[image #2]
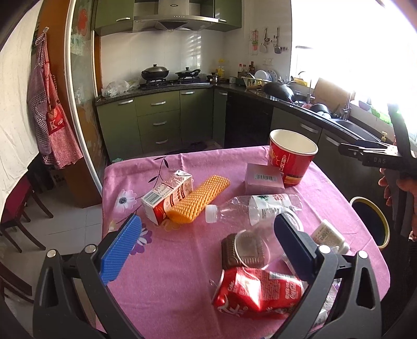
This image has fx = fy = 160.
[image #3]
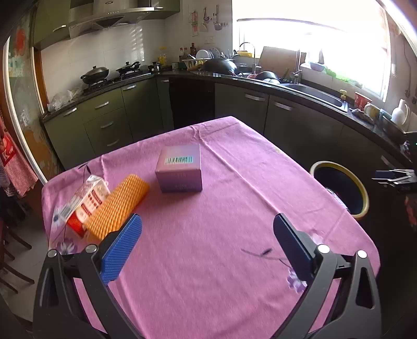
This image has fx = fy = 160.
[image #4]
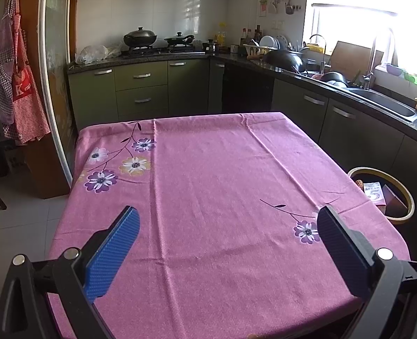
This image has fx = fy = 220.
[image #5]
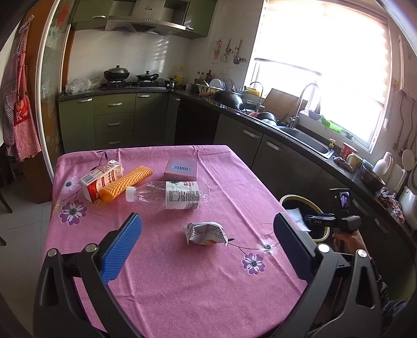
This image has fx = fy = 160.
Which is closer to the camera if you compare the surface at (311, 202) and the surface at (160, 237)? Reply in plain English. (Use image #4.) The surface at (160, 237) is nearer.
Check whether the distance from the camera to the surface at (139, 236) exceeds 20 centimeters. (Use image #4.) Yes
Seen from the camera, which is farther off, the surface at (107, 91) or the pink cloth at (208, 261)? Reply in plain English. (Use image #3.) The surface at (107, 91).
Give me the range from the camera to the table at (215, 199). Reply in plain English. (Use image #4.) The camera is 37 centimeters from the table at (215, 199).
